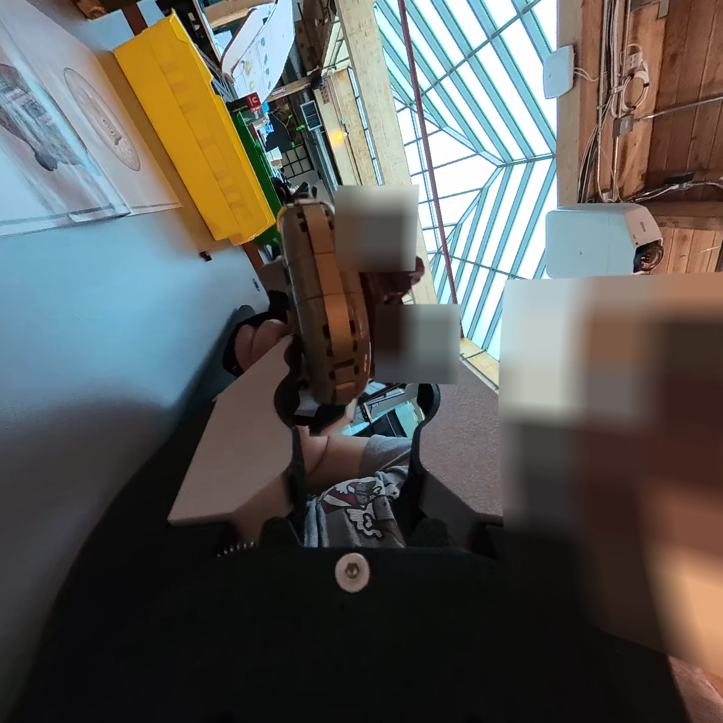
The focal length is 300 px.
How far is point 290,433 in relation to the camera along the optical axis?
8.1 centimetres

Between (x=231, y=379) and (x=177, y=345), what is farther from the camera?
(x=231, y=379)

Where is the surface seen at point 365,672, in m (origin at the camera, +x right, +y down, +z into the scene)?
(0.000, 0.041, 0.040)

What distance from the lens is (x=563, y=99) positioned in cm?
213.1

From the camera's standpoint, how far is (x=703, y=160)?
199.6 cm

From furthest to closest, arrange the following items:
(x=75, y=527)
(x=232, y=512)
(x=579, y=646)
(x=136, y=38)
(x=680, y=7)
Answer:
(x=680, y=7) > (x=136, y=38) > (x=75, y=527) > (x=232, y=512) > (x=579, y=646)

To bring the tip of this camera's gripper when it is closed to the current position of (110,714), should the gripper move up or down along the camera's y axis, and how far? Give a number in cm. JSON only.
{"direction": "down", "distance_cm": 5.8}

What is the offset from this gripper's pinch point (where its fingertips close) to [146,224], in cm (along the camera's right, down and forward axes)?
(-22.8, -13.1, 17.0)

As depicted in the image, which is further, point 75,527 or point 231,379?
point 231,379

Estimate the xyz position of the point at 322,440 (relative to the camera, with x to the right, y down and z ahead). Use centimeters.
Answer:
(-6.1, 12.5, 48.1)

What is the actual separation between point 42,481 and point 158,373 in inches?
4.65

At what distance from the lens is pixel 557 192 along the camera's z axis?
2455mm

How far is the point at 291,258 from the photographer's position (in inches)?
4.63

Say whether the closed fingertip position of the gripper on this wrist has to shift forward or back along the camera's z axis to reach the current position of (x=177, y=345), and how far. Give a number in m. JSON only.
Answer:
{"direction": "forward", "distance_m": 0.134}

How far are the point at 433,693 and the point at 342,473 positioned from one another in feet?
1.45

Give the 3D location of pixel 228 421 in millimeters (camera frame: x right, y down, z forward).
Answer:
(-37, 17, 85)

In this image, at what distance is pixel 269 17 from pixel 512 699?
5.561 ft

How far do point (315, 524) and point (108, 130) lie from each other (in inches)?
18.89

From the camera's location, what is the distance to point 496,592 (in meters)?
0.05

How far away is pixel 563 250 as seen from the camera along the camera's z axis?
2.25 m

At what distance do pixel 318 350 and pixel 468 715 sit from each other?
9.7 cm

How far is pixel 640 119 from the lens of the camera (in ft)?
6.93

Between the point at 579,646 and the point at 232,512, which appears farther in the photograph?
the point at 232,512

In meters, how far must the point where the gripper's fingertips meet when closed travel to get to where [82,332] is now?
0.17

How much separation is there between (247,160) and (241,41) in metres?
0.79

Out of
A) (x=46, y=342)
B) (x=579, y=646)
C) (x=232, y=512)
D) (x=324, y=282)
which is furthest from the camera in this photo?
(x=46, y=342)

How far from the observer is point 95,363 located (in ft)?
0.61
